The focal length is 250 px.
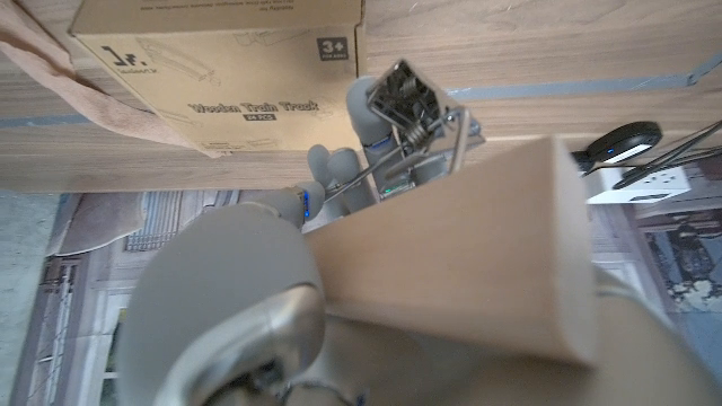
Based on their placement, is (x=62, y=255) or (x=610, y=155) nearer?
(x=610, y=155)

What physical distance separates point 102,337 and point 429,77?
821mm

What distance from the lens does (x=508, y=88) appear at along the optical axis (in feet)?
0.992

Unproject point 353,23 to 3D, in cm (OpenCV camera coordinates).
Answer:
(-0.1, -11.4, 16.7)

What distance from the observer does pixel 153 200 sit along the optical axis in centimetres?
64.1

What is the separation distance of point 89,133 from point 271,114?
37.7 cm

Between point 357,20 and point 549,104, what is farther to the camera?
point 549,104

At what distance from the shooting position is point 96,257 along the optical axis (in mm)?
607

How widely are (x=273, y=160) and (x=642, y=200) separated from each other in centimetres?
71.9

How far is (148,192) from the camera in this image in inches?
25.51

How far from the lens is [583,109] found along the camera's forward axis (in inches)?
13.23

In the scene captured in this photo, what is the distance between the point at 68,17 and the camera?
0.231 m

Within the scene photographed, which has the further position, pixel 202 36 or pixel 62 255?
pixel 62 255

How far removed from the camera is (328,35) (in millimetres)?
173

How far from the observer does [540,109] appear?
337mm

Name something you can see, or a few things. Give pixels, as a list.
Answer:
- wooden board (474, 254)
- shiny metal spring clip (408, 102)

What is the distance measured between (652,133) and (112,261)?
1.059 metres

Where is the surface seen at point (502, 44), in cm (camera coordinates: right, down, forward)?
(14.6, -15.1, 25.0)
